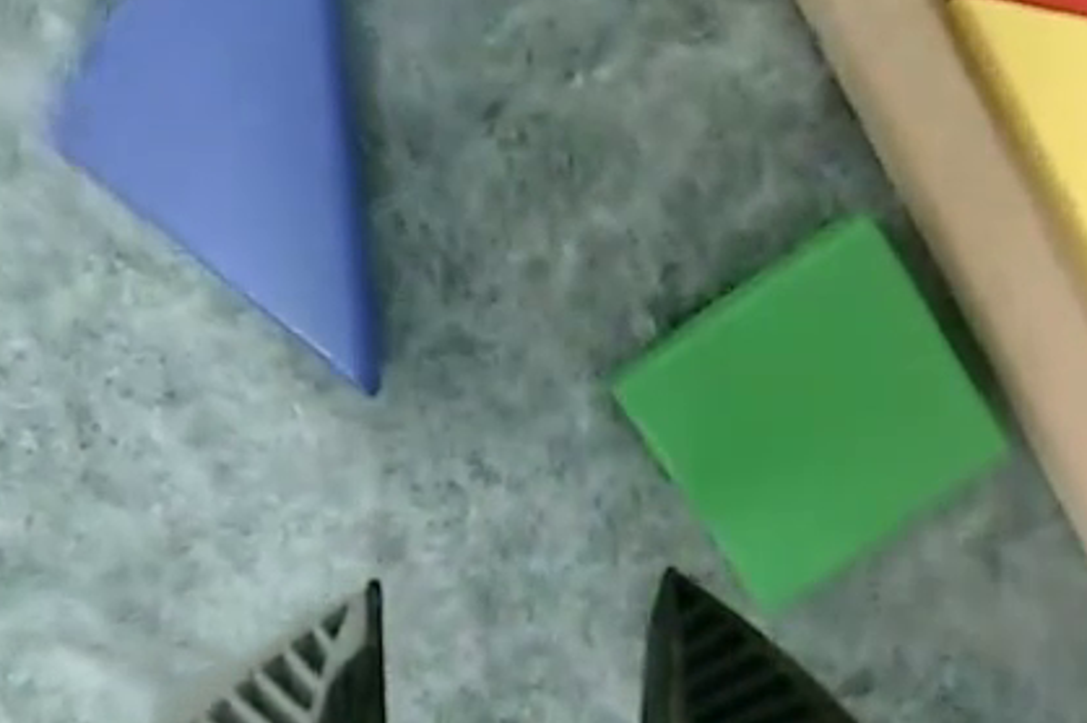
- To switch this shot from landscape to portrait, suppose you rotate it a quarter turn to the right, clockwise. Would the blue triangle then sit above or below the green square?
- above
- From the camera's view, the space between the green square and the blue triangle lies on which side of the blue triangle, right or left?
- right
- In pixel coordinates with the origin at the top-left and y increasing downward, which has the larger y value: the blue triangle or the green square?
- the green square
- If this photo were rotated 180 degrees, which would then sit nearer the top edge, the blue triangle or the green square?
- the green square
